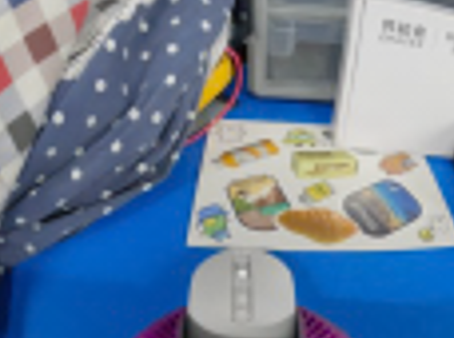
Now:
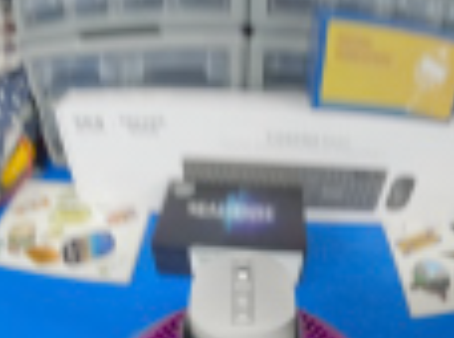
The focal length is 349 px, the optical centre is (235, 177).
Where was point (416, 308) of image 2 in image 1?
out of view
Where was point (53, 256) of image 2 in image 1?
[337, 223]
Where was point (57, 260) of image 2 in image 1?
[349, 228]
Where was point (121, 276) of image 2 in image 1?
[451, 238]
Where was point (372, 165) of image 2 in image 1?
out of view
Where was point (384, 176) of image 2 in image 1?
out of view
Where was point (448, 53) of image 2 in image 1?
out of view
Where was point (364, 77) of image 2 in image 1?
out of view
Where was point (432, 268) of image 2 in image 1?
out of view
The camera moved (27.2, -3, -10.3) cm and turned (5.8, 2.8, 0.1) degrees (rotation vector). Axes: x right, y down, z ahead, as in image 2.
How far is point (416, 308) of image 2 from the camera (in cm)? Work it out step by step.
In image 1: out of view, so can't triangulate
Depth ≈ 30.0 cm
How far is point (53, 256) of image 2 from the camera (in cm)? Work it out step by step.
In image 1: (337, 223)
Lens distortion: too large to triangulate
Depth ≈ 35.2 cm
